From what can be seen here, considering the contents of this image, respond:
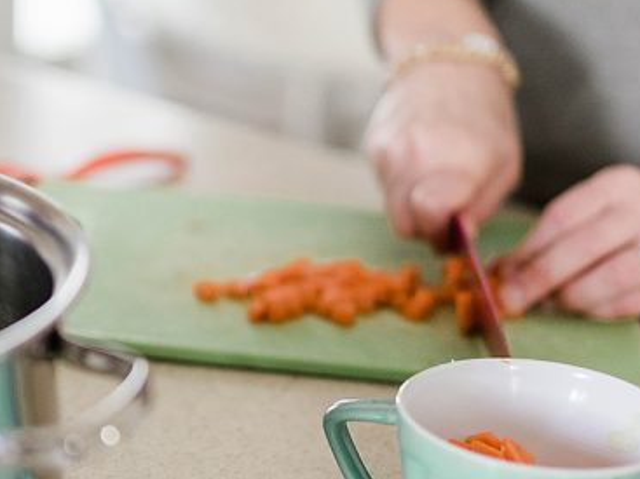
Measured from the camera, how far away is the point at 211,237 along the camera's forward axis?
3.58 feet

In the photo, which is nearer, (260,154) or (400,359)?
(400,359)

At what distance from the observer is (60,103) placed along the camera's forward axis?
4.53 feet

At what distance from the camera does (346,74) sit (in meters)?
2.02

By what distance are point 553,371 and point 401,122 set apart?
398 millimetres

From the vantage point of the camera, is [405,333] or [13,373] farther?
[405,333]

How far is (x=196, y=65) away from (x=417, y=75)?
0.96 m

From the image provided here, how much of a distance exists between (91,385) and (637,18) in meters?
0.63

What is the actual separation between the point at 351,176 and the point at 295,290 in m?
0.35

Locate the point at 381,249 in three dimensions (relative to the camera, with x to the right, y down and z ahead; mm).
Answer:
(44, 8, 1110)

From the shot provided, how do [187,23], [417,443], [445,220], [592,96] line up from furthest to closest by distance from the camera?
[187,23] → [592,96] → [445,220] → [417,443]

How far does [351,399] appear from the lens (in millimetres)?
794

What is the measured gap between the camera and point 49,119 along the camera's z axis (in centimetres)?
134

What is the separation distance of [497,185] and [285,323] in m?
0.24

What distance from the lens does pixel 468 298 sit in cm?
97

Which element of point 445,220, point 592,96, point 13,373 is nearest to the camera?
point 13,373

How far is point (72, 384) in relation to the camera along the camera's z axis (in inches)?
34.6

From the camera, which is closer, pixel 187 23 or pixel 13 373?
pixel 13 373

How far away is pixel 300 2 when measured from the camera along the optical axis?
236 cm

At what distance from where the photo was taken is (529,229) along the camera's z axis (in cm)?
118

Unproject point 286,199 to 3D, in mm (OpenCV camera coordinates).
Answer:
(-27, -32, 1215)

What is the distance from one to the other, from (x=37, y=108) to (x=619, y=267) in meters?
0.59

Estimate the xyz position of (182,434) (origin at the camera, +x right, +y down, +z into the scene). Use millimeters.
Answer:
(-75, 106, 813)
